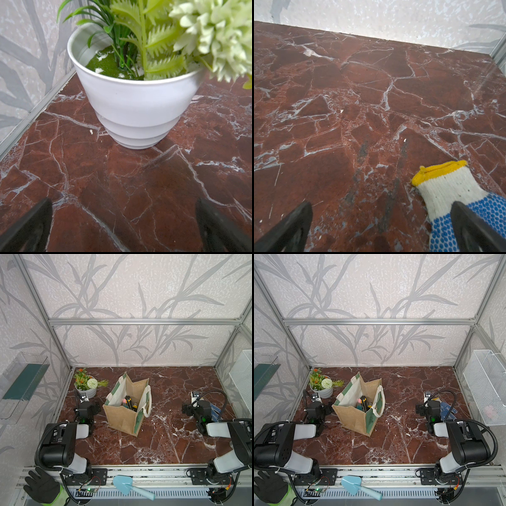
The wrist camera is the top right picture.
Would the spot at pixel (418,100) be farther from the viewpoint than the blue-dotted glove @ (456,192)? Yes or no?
yes

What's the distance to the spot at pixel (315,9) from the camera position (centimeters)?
35.4

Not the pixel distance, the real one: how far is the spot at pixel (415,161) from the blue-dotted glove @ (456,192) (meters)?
0.053

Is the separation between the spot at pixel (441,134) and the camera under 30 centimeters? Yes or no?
yes

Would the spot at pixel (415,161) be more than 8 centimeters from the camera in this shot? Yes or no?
yes

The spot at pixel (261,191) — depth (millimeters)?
144

